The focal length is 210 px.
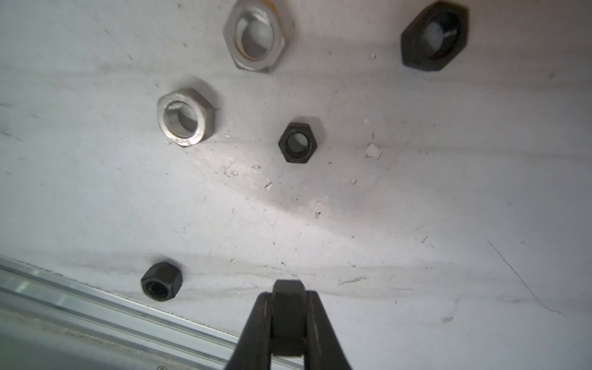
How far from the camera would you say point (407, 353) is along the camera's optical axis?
0.180 metres

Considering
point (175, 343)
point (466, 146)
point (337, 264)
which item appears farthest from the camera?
point (175, 343)

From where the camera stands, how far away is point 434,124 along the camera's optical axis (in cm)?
10.5

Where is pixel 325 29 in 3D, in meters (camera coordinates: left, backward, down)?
(-0.016, -0.092, -0.065)

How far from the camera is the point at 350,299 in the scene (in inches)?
6.21

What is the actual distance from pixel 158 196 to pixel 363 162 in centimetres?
12.7

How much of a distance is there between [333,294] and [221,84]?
152 millimetres

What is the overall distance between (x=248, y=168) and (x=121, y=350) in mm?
230

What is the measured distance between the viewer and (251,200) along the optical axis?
129 mm

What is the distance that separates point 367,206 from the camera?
125 millimetres

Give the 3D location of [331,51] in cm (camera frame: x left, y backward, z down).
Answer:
(-2.0, -9.5, -5.7)

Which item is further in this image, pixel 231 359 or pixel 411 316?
pixel 411 316

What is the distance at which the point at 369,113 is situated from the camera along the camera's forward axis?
10.5cm

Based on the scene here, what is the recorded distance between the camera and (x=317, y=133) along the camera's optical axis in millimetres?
110

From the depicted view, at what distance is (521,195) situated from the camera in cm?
11.7

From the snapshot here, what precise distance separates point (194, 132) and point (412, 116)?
109 mm

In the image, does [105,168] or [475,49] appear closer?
[475,49]

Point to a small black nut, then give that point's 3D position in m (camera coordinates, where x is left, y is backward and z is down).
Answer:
(287, 310), at (0.000, -0.076, 0.043)
